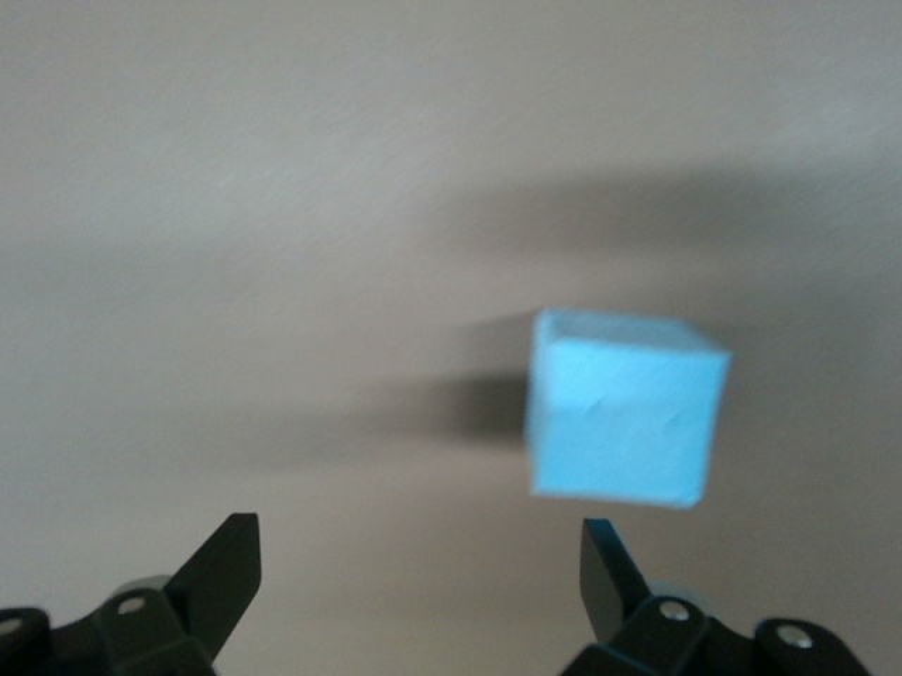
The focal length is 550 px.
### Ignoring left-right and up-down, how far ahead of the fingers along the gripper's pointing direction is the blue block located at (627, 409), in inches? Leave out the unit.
1.3

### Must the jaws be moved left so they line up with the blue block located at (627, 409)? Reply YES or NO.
NO

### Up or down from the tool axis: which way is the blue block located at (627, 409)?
up

